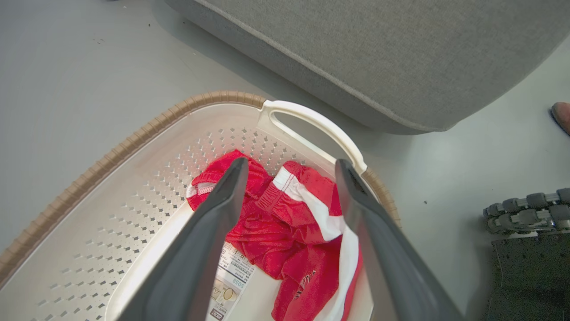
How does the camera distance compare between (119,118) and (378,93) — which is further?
(119,118)

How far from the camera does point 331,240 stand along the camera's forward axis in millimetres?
232

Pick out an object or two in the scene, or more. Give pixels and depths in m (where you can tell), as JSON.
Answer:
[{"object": "basket", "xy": [133, 142], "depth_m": 0.164}, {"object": "garment", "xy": [293, 232]}]

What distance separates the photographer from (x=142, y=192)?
19.9 cm

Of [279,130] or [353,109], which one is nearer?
[279,130]

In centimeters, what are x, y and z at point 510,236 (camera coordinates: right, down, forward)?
(40.3, 14.6, 36.8)

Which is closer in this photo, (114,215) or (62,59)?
(114,215)

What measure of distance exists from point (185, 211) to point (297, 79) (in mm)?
246

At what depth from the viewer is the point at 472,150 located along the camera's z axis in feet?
1.57

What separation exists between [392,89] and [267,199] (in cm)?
19.8

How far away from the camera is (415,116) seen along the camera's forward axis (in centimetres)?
27.9

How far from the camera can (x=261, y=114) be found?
0.720 ft

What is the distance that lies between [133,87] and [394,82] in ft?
1.32

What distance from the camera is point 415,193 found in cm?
40.4

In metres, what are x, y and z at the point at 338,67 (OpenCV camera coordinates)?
(0.068, -0.110, 0.278)

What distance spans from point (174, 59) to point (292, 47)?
251 millimetres

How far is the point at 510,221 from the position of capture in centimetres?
32.2

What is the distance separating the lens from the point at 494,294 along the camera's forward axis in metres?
0.32
